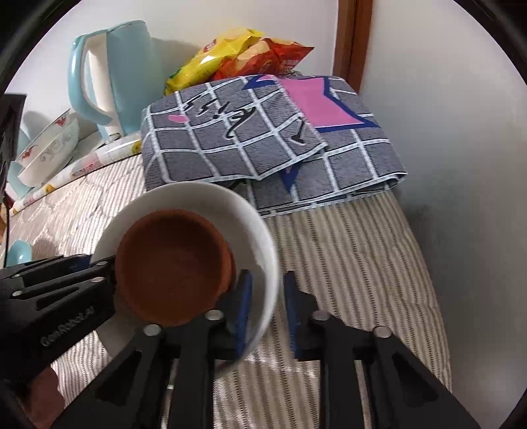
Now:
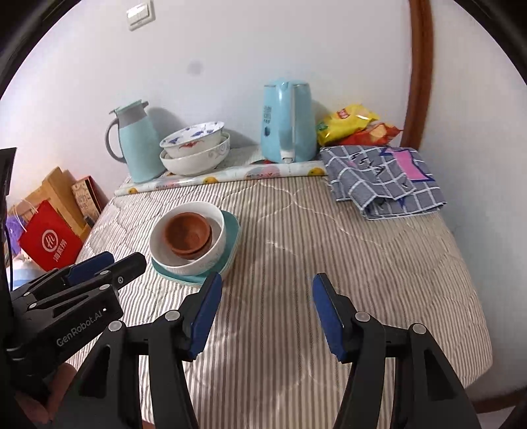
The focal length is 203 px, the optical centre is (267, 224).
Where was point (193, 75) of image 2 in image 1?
[47, 65]
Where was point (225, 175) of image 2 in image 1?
[57, 180]
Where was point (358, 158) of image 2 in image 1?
[197, 105]
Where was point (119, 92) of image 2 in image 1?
out of view
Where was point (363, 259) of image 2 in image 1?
hidden
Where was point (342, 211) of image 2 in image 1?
hidden
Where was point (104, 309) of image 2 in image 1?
on the gripper
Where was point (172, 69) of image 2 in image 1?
out of view
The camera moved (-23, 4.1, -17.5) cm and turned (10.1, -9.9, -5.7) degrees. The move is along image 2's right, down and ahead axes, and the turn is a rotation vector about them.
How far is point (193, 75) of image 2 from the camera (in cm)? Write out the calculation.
Same point in image 1: (47, 65)
Lens distortion: too large to triangulate
Depth by eye ≈ 43.4 cm
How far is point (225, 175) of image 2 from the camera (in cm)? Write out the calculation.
Same point in image 1: (57, 180)
Lens distortion: too large to triangulate
Depth by eye ≈ 45.7 cm
